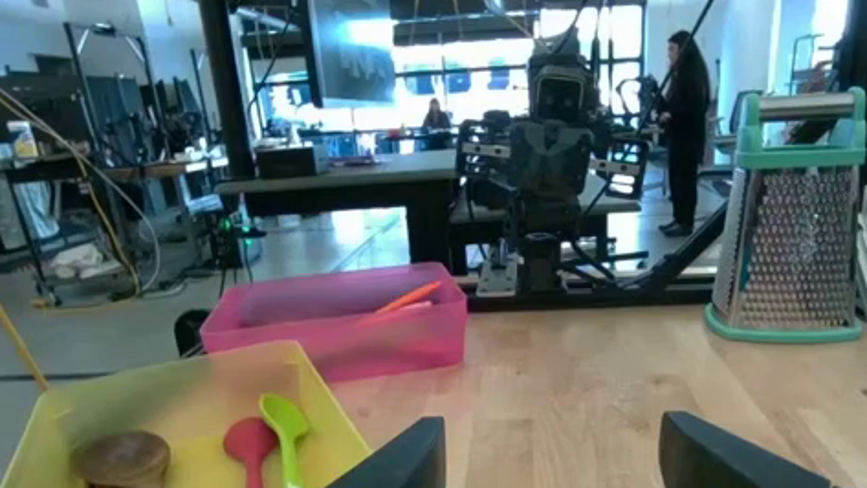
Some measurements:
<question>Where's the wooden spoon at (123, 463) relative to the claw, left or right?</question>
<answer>Left.</answer>
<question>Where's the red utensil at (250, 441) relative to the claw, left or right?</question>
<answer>Left.</answer>
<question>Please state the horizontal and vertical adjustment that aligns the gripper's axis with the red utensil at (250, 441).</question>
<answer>0.204 m to the left and 0.188 m down.</answer>
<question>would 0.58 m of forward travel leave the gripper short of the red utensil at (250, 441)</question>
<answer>No.</answer>
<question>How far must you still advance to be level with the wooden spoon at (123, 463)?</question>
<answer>0.271 m.</answer>
